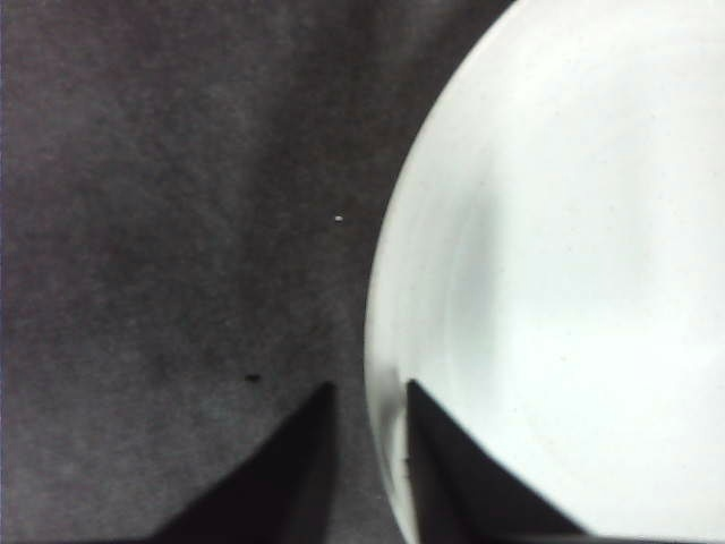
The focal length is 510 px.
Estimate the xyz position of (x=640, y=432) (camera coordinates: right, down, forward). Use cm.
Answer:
(7.7, 4.6, 14.8)

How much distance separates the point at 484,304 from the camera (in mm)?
130

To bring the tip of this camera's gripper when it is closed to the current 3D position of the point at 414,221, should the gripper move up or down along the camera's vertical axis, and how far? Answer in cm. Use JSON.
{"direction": "up", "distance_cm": 4.1}

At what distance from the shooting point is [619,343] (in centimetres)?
14.1

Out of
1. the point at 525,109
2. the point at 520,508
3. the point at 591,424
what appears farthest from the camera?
the point at 591,424

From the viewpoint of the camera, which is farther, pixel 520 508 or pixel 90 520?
pixel 90 520

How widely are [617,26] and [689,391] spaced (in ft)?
0.334

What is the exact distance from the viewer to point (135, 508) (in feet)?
0.452

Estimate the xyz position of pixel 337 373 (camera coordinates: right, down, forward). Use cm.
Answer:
(-0.9, 2.8, 14.0)

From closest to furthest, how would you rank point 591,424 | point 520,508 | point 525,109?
point 520,508 → point 525,109 → point 591,424

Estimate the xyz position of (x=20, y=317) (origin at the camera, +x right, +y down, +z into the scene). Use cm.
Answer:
(-8.7, 1.1, 12.9)

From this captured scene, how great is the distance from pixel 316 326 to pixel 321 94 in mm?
60

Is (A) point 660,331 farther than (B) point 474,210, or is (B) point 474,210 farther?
(A) point 660,331

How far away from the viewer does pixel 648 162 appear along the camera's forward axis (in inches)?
5.34

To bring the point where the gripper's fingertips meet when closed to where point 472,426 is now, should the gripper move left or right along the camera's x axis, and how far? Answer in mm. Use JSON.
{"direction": "right", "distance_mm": 25}

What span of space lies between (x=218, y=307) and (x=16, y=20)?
0.272ft

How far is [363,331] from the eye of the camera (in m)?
0.140

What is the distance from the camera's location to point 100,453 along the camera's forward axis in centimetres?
13.5

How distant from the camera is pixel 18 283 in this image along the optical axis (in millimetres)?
128

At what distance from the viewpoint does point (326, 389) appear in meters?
0.117

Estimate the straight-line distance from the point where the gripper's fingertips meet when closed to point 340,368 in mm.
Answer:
20

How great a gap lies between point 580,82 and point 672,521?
126mm

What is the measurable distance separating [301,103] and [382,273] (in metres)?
0.050

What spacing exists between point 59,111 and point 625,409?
16.7 centimetres

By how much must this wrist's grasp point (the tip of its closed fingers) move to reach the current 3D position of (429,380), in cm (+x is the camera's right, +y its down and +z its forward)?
(1.3, -0.3, 0.3)

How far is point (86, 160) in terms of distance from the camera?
127 millimetres

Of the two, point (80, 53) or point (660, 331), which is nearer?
point (80, 53)
